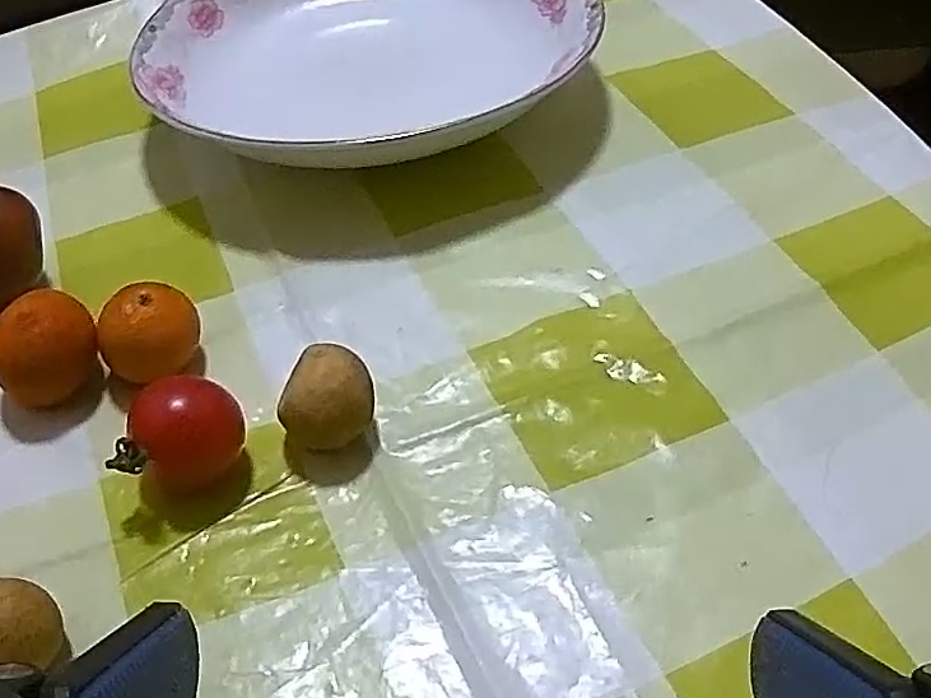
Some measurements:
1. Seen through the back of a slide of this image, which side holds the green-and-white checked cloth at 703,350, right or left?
Left
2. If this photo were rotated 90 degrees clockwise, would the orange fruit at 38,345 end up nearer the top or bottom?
Top
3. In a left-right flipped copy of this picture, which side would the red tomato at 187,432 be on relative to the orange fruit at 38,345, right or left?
Left
